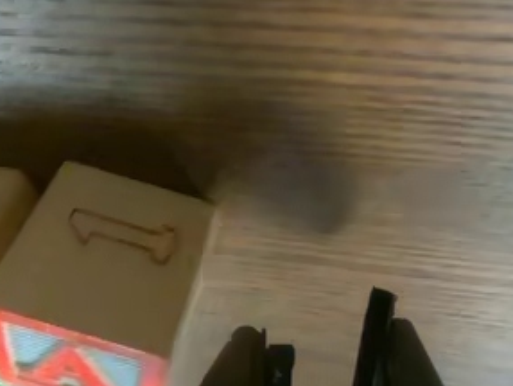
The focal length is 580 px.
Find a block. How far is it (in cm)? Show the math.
Pixel: (92, 288)
Opposite edges: (2, 260), (183, 314)
Size in pixels = sqrt((183 - 2)^2 + (314 - 260)^2) = 189 px
Real size ≈ 3.0 cm
Distance from the camera = focal length * real size / size in pixels = 580 * 3.0 / 189 = 9.2 cm
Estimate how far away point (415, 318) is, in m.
0.122
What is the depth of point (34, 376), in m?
0.101
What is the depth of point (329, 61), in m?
0.082
